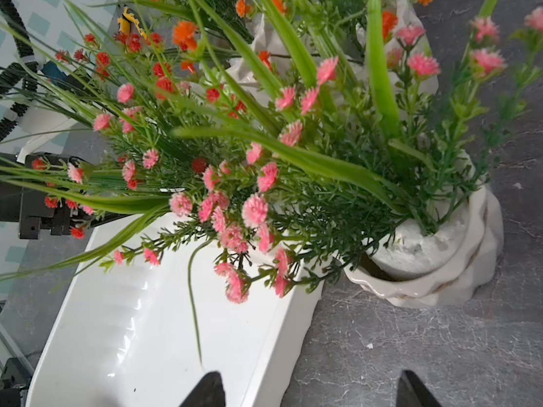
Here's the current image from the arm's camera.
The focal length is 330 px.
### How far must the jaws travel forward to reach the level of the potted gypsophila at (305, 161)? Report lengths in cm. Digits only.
4.3

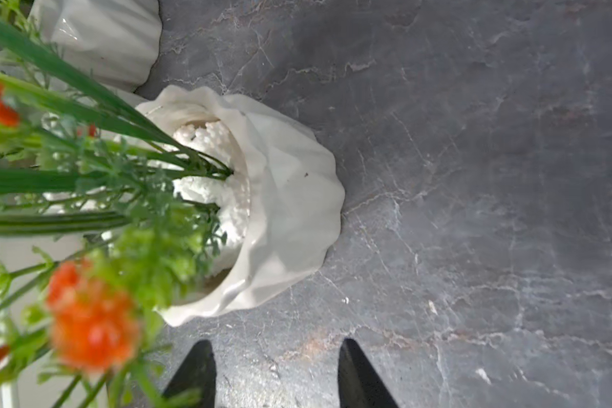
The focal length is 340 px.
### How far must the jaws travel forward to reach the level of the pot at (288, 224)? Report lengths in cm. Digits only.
5.1

